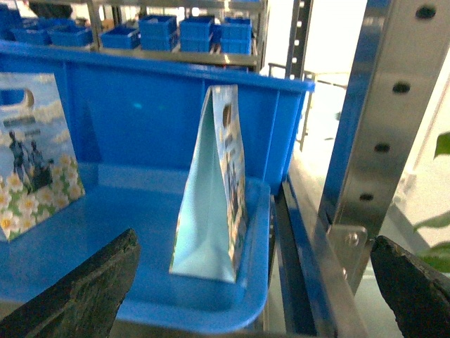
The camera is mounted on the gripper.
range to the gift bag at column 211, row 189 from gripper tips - 149 millimetres
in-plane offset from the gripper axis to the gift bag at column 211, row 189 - left 28 millimetres, then down 64 millimetres
